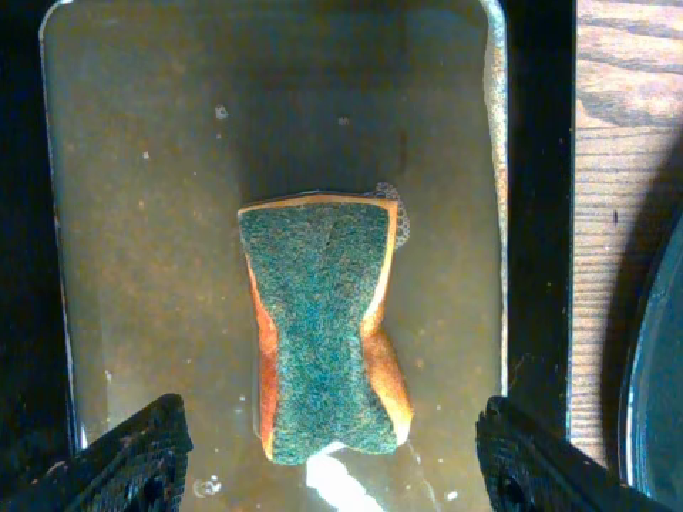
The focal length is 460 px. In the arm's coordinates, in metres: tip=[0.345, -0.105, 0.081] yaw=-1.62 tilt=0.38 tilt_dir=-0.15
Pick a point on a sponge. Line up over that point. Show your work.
Sponge: at (323, 327)
Where the gripper would land: (323, 348)
Error right in the image ≈ 0.000 m
Error up in the image ≈ 0.006 m
Image right, in the arm's axes = (cos(yaw), sin(yaw)) = (cos(-1.62), sin(-1.62)) = (-0.049, -0.999)
Image up, in the arm's axes = (-sin(yaw), cos(yaw)) = (0.999, -0.049)
Move = error right · image right + error up · image up = 0.000 · (-0.049, -0.999) + 0.006 · (0.999, -0.049) = (0.006, 0.000) m
Target = tip + move = (0.345, -0.105) + (0.006, 0.000) = (0.351, -0.105) m
Length of the move = √(0.006² + 0.000²) = 0.006 m
Lined up to begin with (within 0.02 m)? 0.006 < 0.02, so yes
